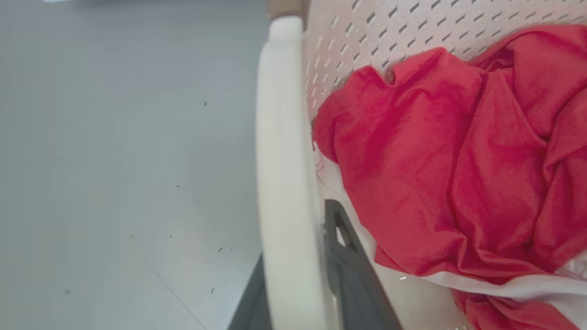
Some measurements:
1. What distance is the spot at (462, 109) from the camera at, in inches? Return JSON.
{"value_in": 7.7}
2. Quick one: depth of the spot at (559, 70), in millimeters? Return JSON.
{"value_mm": 170}
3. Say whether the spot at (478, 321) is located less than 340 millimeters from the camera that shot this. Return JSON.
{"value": true}
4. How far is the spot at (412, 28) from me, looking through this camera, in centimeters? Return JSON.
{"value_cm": 17.5}
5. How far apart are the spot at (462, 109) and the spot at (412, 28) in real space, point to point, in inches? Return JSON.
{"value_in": 2.6}
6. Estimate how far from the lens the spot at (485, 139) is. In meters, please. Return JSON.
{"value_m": 0.184}
